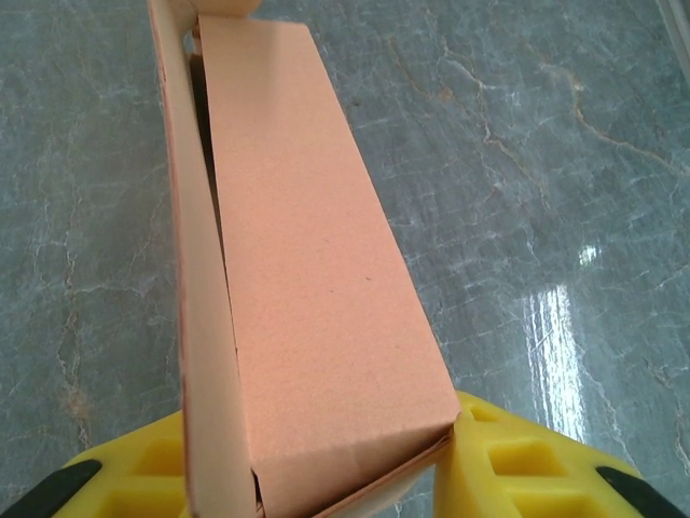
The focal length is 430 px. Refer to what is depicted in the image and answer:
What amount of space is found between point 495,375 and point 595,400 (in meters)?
0.049

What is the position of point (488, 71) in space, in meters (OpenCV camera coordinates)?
(0.106, -0.133, 0.299)

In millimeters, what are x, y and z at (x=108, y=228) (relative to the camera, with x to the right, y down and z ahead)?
(-137, -19, 250)

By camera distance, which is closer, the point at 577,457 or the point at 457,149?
the point at 577,457

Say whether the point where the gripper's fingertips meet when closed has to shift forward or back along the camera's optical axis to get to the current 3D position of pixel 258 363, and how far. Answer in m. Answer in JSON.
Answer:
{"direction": "back", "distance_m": 0.017}

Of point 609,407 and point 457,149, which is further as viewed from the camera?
point 457,149

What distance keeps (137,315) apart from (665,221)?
30.5cm

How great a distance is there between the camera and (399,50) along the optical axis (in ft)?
1.014

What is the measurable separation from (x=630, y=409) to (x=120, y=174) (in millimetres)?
313

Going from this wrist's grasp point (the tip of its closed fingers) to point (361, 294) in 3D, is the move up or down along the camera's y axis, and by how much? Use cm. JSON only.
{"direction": "up", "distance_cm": 2.8}

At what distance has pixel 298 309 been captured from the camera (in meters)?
0.085

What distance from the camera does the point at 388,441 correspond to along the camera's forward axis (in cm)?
7.2

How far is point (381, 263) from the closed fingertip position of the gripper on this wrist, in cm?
3.5

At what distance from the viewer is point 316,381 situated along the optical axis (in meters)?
0.076

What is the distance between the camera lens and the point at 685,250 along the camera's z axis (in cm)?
23.8

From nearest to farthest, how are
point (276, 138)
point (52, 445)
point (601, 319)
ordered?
point (276, 138) < point (52, 445) < point (601, 319)

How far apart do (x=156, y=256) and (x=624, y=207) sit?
276 mm

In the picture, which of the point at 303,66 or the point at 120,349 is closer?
the point at 303,66

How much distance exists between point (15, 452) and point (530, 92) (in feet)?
1.193

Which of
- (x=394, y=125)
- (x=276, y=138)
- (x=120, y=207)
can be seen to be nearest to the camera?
(x=276, y=138)

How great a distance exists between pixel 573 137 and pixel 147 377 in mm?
291

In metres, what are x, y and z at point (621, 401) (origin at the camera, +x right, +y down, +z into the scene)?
(0.137, 0.069, 0.205)

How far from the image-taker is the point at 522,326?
0.222 m

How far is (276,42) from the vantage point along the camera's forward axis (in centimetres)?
15.2

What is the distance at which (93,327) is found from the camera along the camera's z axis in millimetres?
225

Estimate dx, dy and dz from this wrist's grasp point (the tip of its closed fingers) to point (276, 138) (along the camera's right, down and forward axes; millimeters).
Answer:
(-19, -69, 25)

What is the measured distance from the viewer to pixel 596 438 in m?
0.198
